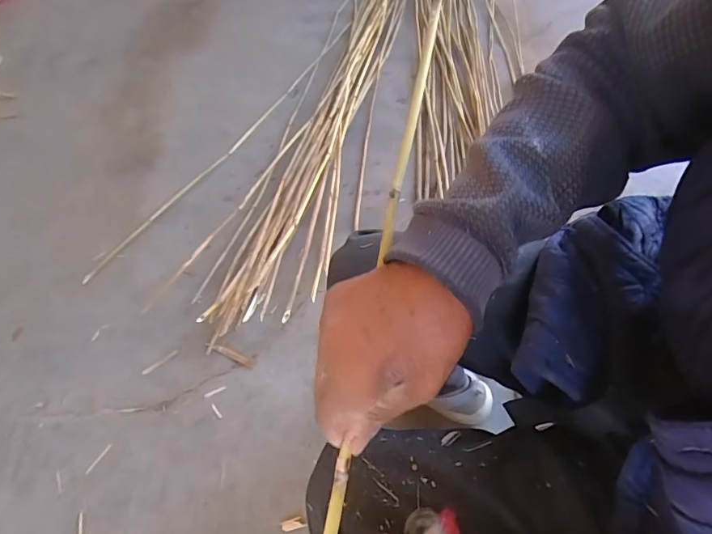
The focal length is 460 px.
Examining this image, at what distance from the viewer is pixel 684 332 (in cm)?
24.4

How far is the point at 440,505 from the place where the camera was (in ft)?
1.186

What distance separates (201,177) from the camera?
4.313 feet

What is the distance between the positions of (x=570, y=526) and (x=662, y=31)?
0.346 metres

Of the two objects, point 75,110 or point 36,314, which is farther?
point 75,110

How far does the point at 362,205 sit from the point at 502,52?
0.858 meters

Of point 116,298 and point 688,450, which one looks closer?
point 688,450

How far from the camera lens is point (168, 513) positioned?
798 mm

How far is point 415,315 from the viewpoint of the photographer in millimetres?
247

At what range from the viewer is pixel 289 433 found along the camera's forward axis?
87.1cm

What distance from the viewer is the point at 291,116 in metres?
1.431

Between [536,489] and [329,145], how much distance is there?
1094mm

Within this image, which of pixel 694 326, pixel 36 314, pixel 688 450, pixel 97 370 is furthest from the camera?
pixel 36 314

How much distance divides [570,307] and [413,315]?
8.42 inches

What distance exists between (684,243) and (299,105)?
129.6cm

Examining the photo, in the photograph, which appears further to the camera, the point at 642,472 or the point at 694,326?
the point at 642,472

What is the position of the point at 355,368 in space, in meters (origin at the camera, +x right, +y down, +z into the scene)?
(0.000, 0.053, 0.242)

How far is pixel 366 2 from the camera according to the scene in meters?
1.687

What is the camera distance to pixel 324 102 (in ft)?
4.438

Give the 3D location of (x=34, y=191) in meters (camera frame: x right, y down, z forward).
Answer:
(-0.928, -0.219, 1.368)

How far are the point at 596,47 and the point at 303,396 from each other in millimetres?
767

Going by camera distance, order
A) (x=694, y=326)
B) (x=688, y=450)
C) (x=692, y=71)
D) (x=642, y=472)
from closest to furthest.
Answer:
(x=688, y=450)
(x=694, y=326)
(x=692, y=71)
(x=642, y=472)

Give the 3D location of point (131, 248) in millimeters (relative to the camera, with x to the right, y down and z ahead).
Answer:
(-558, -45, 1170)
